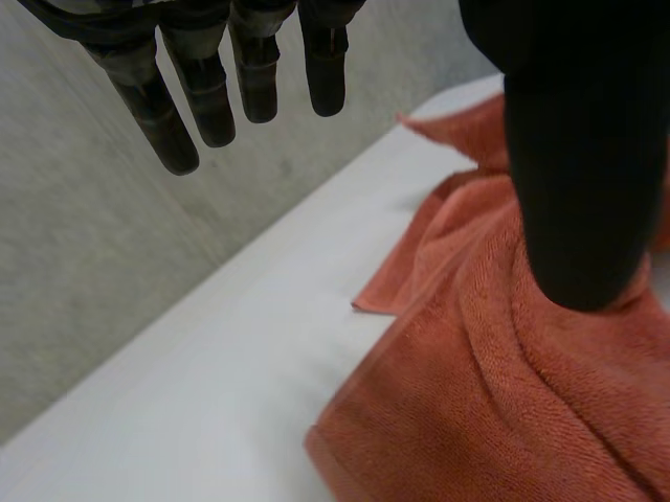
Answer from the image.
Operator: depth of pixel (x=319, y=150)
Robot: 82.6 centimeters.
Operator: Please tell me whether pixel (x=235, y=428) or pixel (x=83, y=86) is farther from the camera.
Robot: Pixel (x=83, y=86).
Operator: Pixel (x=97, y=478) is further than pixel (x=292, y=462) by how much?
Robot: 10.9 centimeters.
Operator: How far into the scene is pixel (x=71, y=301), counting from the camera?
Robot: 62.0 centimeters.
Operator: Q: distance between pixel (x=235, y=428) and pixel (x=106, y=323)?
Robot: 41.5 centimeters.
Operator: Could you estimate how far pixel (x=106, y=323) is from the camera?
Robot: 64.9 centimeters.
